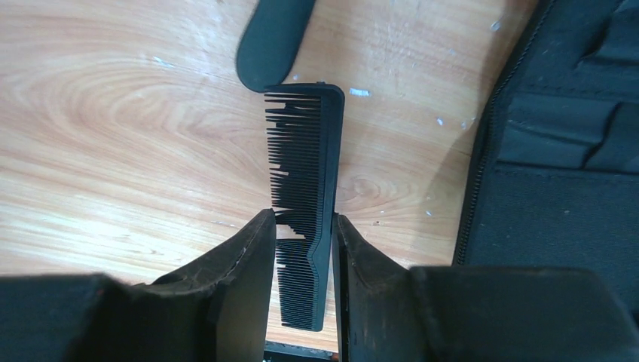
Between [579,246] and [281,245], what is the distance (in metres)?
0.143

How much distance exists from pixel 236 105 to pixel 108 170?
76mm

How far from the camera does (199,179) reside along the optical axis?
0.160 m

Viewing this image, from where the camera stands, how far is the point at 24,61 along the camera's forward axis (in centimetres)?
12.6

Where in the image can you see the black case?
(557,151)

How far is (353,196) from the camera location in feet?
0.544

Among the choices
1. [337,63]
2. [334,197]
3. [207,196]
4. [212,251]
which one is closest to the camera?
[212,251]

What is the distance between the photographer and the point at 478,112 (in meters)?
0.138

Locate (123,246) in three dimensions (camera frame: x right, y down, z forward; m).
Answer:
(-0.114, 0.040, 0.190)

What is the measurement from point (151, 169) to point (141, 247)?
0.202 feet

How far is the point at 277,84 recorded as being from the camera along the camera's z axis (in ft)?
0.425

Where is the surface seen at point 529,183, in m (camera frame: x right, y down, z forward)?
(0.095, 0.002, 0.143)

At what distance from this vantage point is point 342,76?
0.423ft

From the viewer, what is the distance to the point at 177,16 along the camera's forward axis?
0.116m

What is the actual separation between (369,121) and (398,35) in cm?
3.6

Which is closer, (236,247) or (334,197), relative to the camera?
(236,247)

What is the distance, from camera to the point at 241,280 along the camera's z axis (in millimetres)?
78

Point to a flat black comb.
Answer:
(305, 151)

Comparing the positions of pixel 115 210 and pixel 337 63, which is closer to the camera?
pixel 337 63
